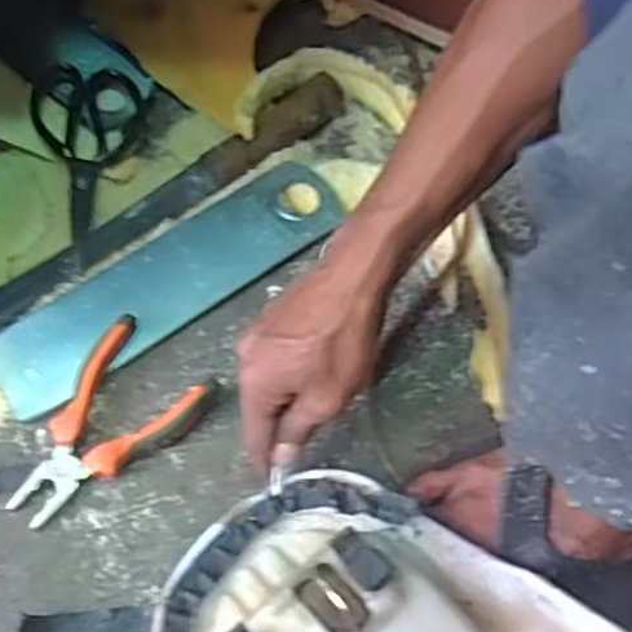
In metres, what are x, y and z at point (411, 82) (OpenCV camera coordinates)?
(0.078, -0.203, 0.722)

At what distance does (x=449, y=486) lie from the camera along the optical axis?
0.519 meters

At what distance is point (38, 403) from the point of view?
542 mm

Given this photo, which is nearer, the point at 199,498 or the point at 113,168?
the point at 199,498

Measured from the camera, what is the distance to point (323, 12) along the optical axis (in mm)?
762

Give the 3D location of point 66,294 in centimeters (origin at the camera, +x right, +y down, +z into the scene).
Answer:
(-19.2, -1.7, 58.3)

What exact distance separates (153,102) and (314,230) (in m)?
0.192

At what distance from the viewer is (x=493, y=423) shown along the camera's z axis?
0.575 meters

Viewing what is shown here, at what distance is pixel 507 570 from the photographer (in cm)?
46.6

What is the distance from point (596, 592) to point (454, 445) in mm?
125

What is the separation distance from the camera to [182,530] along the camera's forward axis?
0.514 metres

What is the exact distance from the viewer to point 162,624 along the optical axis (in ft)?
1.520

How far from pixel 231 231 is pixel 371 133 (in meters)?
0.162

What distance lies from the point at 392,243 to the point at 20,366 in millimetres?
289

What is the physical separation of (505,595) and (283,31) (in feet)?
1.737

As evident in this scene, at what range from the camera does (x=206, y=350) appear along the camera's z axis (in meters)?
0.582

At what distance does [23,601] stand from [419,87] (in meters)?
0.528

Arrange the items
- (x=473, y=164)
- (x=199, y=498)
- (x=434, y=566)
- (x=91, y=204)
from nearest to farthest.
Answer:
(x=473, y=164) < (x=434, y=566) < (x=199, y=498) < (x=91, y=204)

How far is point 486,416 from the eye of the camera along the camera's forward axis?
57.8cm

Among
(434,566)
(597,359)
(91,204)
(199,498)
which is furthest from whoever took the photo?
(91,204)

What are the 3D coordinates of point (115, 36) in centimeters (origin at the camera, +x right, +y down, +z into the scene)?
(-18.0, -24.8, 69.2)

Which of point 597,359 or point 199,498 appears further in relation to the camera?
point 199,498

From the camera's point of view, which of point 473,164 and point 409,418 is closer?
point 473,164
